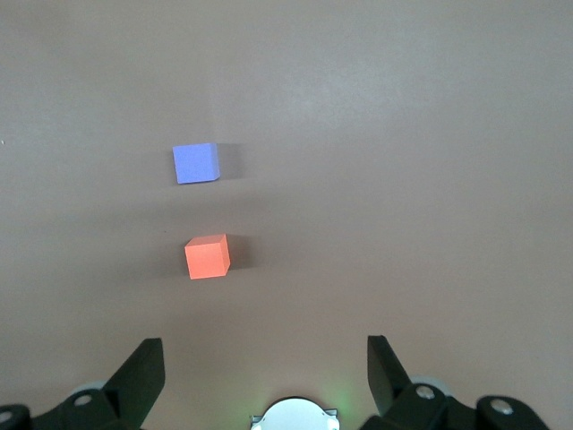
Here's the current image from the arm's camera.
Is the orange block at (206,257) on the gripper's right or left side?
left
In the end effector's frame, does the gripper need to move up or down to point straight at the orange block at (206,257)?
down
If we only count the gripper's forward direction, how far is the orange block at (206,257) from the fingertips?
16.7 inches
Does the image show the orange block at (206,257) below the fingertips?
no
